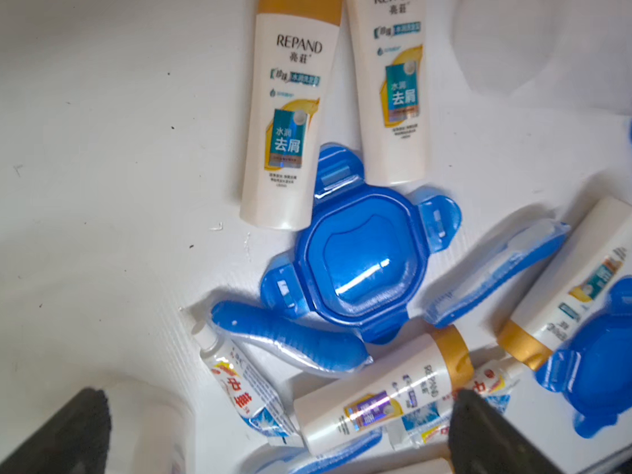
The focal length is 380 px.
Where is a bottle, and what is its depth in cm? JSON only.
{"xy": [297, 21], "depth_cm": 18.3}
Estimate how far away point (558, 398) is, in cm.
30.0
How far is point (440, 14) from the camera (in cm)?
21.4
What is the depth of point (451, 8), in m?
0.215
